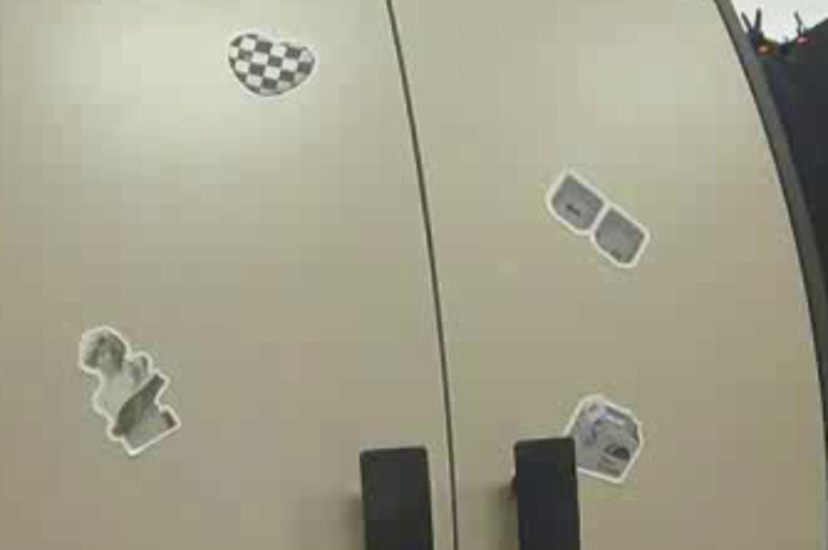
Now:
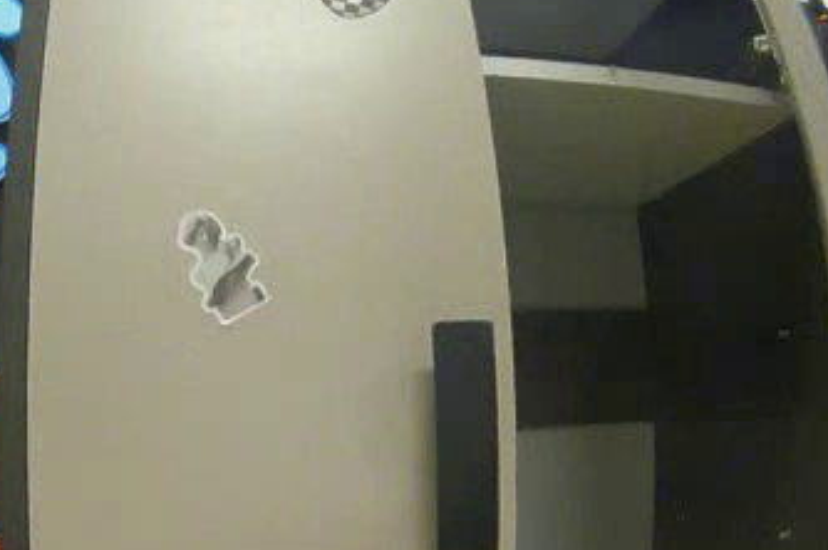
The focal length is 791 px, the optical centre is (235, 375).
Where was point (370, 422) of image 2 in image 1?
[294, 545]
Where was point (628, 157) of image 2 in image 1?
hidden
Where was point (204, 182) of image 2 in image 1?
[106, 281]
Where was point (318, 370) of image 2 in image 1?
[236, 492]
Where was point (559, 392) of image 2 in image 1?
hidden
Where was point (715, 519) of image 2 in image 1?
out of view
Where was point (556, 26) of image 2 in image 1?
hidden
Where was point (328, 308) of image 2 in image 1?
[245, 424]
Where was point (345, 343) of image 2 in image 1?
[265, 461]
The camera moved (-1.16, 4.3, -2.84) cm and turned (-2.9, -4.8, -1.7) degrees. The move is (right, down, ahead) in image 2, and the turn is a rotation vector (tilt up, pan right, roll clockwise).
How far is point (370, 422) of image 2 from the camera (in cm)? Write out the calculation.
In image 1: (294, 545)
Lens distortion: too large to triangulate
Estimated depth ≈ 36.2 cm
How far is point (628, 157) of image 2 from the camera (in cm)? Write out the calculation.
In image 1: hidden, so can't triangulate
Estimated depth ≈ 48.9 cm
